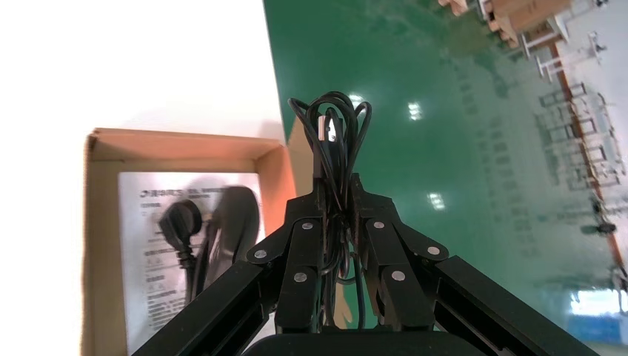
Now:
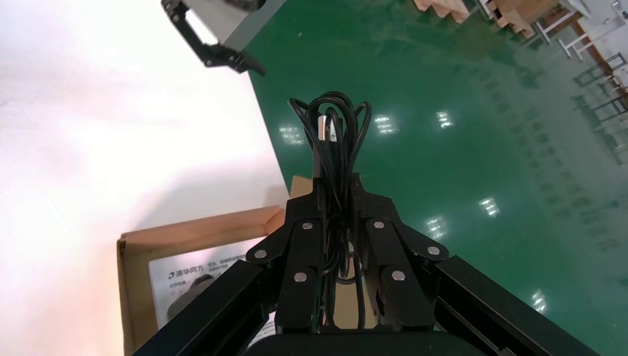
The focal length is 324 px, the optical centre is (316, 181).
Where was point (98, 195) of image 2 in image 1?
[64, 79]
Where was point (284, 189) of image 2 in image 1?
[281, 132]
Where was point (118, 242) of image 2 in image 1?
[89, 137]
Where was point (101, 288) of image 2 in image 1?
[56, 192]
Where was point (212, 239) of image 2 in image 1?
[197, 164]
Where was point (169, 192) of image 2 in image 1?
[154, 99]
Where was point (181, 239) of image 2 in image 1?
[163, 154]
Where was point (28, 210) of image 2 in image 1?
out of view
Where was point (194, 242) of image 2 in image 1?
[175, 163]
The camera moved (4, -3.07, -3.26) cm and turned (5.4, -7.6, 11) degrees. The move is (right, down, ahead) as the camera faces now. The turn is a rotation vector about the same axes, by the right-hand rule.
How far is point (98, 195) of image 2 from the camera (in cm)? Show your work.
Same point in image 1: (64, 79)
Lens distortion: small
Corrected for the turn = (64, 79) rotated by (-5.4, 7.6, -11) degrees = (120, 159)
Disparity in y = 159 − 195 = -36 px
Pixels from centre = 159 − 181 = -22 px
Depth = (focal length × move down − pixels from centre × move ahead) / disparity = (324 × (-3.07) − (-22) × (-3.26)) / (-36) = (-994.68 − 71.72) / (-36) = -1066.4 / (-36) = 29.6 cm
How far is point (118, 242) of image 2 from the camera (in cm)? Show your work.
Same point in image 1: (89, 137)
Lens distortion: small
Corrected for the turn = (89, 137) rotated by (-5.4, 7.6, -11) degrees = (147, 206)
Disparity in y = 206 − 242 = -36 px
Pixels from centre = 206 − 181 = 25 px
Depth = (focal length × move down − pixels from centre × move ahead) / disparity = (324 × (-3.07) − 25 × (-3.26)) / (-36) = (-994.68 − (-81.5)) / (-36) = -913.18 / (-36) = 25.4 cm
